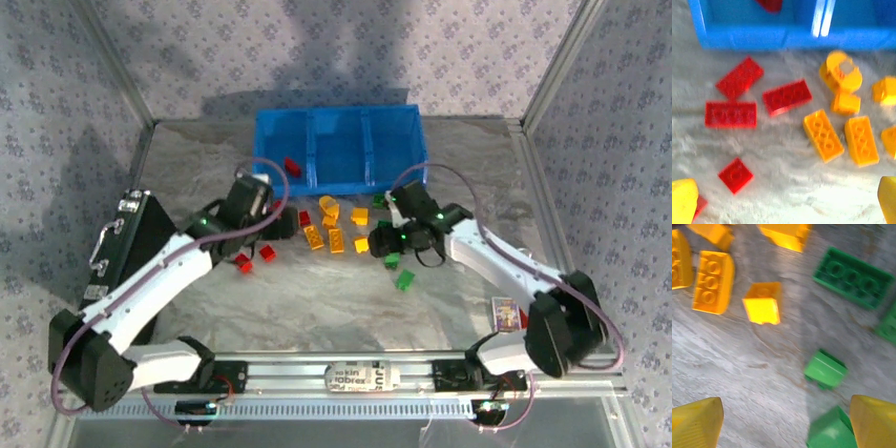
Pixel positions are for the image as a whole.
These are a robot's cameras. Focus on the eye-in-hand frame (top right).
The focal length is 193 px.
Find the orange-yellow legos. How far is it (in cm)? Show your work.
Pixel: (861, 140)
Edges: (854, 117), (867, 165)
Span in pixels = √((867 − 854)² + (165 − 117)²) = 50 px
Real span ≈ 6.8 cm
Depth = focal length × real span ÷ span in pixels = 193 × 6.8 ÷ 50 = 26.2 cm
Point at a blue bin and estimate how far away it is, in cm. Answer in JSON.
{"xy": [748, 38], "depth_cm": 24.4}
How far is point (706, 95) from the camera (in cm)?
26.6
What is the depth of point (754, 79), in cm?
26.4
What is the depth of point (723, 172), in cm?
22.9
